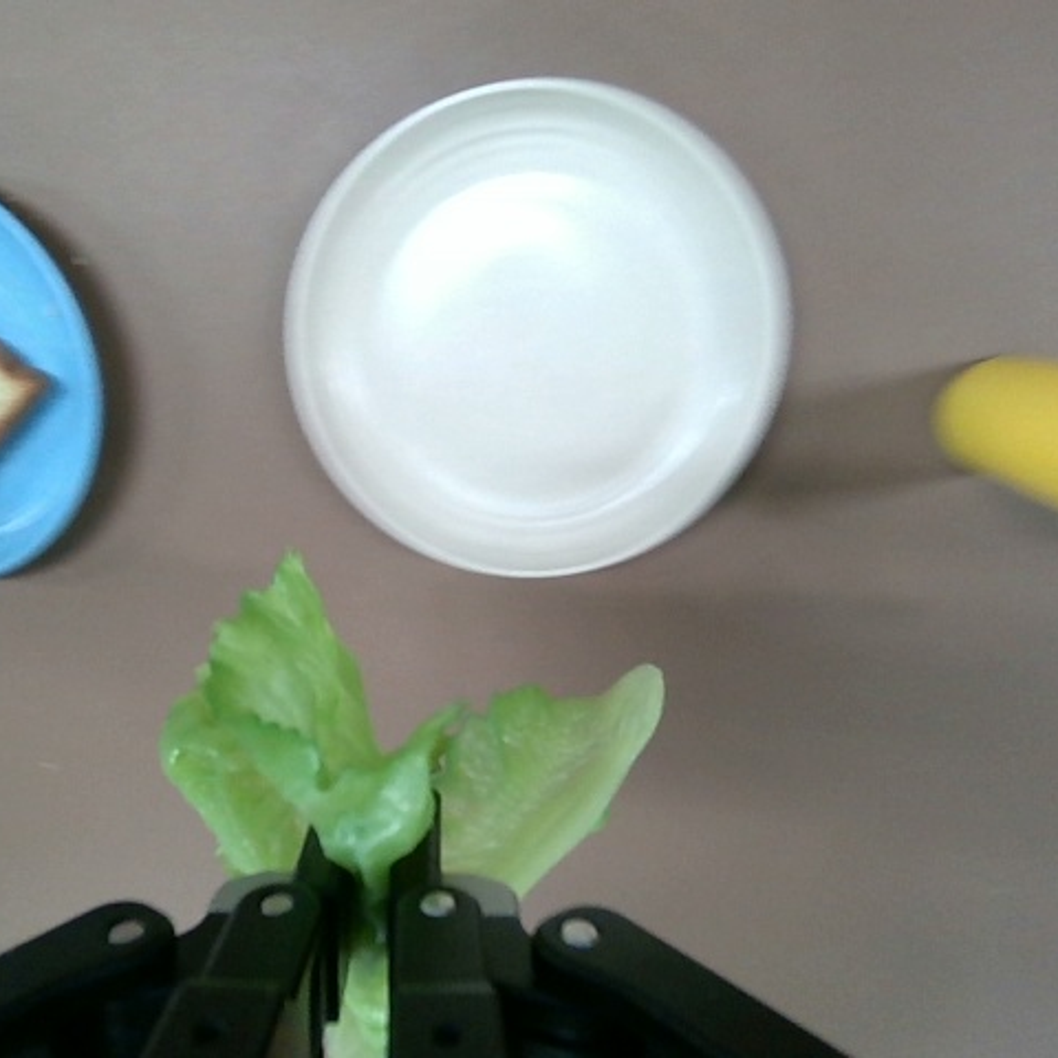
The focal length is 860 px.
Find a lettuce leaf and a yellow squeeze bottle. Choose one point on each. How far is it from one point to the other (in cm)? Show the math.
Lettuce leaf: pixel (270, 750), depth ≈ 14.0 cm
Yellow squeeze bottle: pixel (1048, 428), depth ≈ 26.4 cm
Offset in the image plane ≈ 22.8 cm
Depth offset = 26.4 - 14.0 = 12.4 cm
Total distance = √(offset in the image plane² + depth offset²) = √(22.8² + 12.4²) = 26.0 cm
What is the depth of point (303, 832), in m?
0.14
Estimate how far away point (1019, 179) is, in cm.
32.7
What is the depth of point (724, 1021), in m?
0.09
